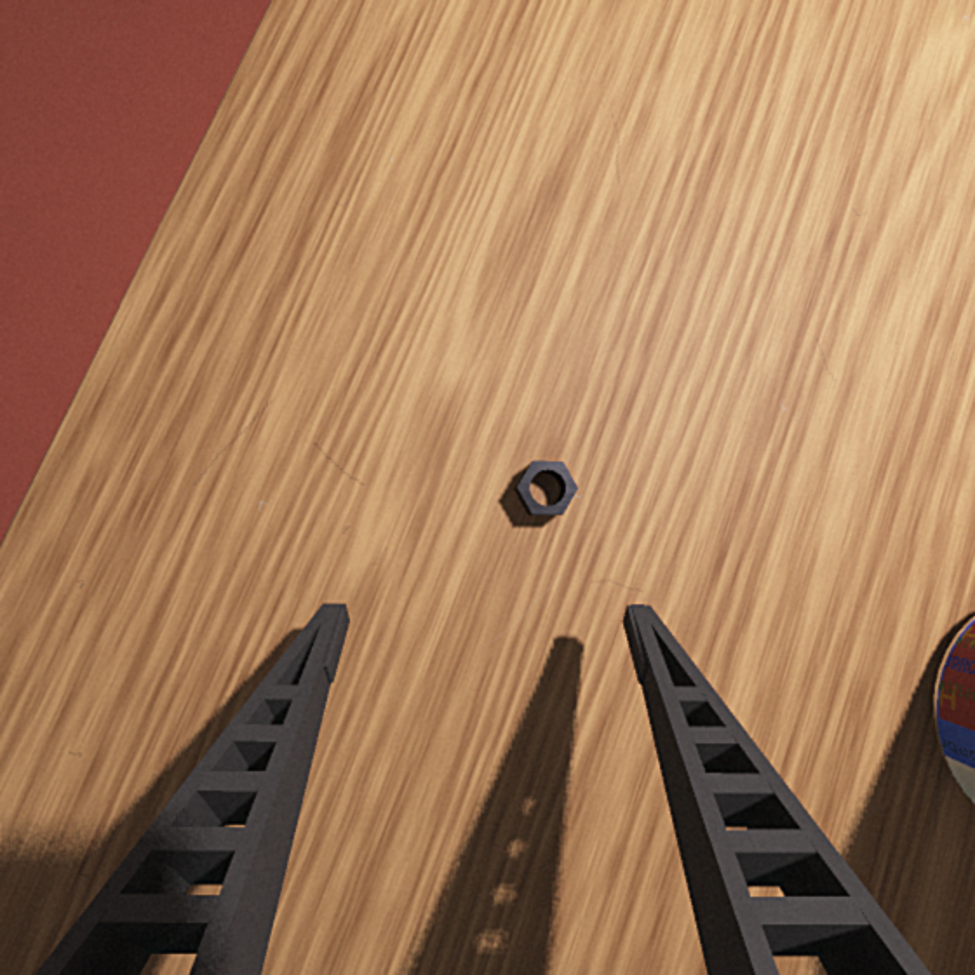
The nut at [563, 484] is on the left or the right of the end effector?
right
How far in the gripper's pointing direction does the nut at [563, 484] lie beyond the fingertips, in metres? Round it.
about 0.04 metres
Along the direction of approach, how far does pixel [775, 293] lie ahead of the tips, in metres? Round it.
about 0.09 metres
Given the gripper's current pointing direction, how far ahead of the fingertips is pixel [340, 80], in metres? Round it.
about 0.13 metres
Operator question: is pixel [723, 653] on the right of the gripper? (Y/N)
Y
